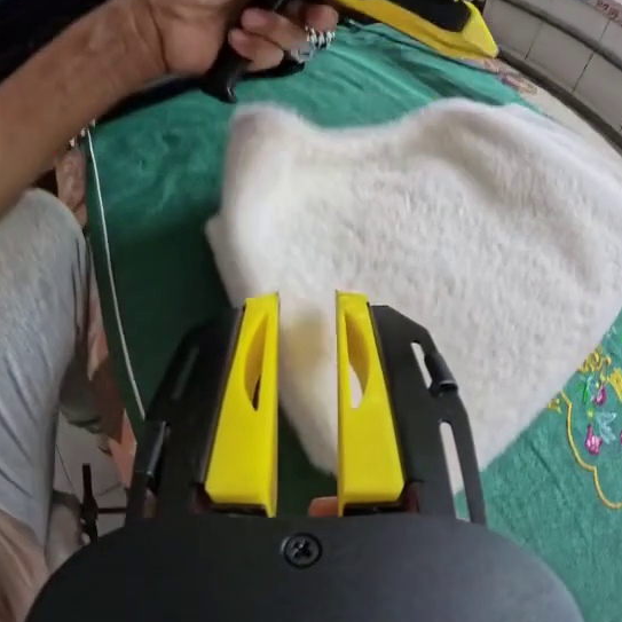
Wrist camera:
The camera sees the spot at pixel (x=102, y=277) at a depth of 28 centimeters.
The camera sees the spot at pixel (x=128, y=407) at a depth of 23 centimeters.
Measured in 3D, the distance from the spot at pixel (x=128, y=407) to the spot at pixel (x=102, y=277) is 14 centimeters.
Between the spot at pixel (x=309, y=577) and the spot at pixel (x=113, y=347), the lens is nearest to the spot at pixel (x=309, y=577).
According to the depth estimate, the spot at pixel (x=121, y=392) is 24 centimeters from the camera.
